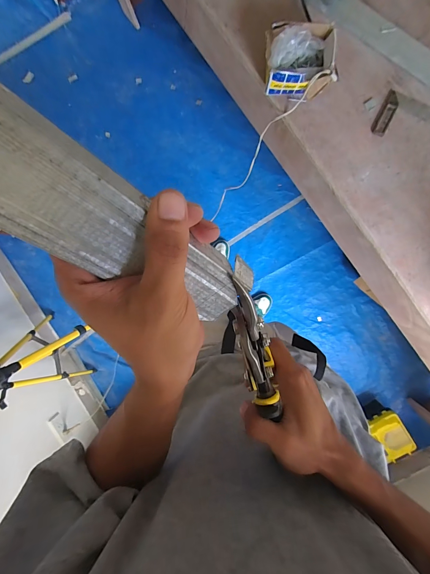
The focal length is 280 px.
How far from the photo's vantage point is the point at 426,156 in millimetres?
697

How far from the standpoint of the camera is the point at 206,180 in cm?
142.3

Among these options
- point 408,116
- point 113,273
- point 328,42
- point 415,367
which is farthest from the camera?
point 415,367

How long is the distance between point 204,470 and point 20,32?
2054 millimetres

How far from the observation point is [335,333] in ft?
4.719

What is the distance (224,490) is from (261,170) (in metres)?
1.328

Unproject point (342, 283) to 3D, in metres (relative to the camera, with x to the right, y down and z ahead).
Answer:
(0.639, -0.016, 1.419)

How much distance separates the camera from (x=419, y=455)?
1.415 m

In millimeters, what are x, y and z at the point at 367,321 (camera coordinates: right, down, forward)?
(763, 174, 1415)

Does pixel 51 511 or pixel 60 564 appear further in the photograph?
pixel 51 511

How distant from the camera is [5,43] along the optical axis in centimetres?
139.8

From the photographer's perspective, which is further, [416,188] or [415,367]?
[415,367]

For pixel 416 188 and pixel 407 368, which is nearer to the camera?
pixel 416 188

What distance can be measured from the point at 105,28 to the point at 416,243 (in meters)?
1.700

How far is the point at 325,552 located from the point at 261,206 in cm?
133.6

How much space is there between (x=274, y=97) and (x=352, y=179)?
0.277m

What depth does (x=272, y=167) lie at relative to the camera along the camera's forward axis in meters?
1.323

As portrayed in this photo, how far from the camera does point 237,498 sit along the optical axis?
0.829 ft

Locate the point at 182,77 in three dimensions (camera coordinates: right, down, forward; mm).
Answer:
(-162, -1032, 1393)

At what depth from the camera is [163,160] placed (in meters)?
1.396

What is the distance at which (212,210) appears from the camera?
1426 mm

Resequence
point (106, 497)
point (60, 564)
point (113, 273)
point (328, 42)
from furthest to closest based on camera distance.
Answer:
point (328, 42) → point (106, 497) → point (60, 564) → point (113, 273)

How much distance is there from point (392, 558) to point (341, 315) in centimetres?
132.9
